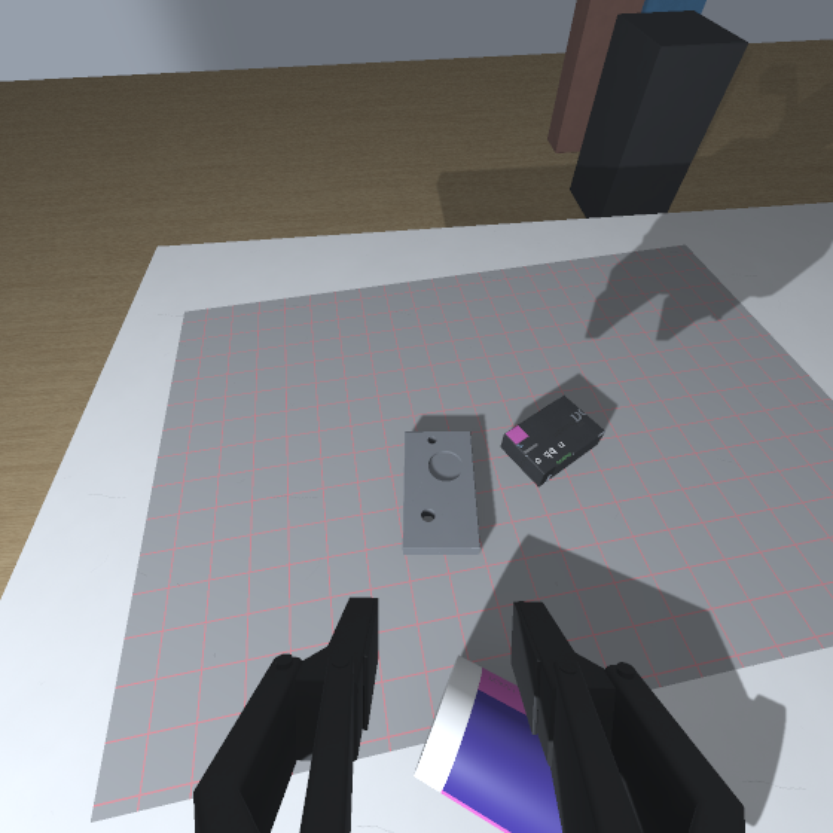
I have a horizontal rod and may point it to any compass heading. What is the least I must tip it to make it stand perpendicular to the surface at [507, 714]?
63 degrees.

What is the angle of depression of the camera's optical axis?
55 degrees.

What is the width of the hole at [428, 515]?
11 mm.

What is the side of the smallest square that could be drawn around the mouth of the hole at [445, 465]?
28 mm.

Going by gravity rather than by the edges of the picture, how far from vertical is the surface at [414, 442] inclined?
90 degrees.

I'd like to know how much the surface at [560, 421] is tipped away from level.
0 degrees.

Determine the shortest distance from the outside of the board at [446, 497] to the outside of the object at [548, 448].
27 mm.

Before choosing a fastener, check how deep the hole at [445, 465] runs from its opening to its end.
3 mm.

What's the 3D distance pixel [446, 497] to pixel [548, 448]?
93 mm.

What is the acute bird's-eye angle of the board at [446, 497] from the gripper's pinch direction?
89 degrees.

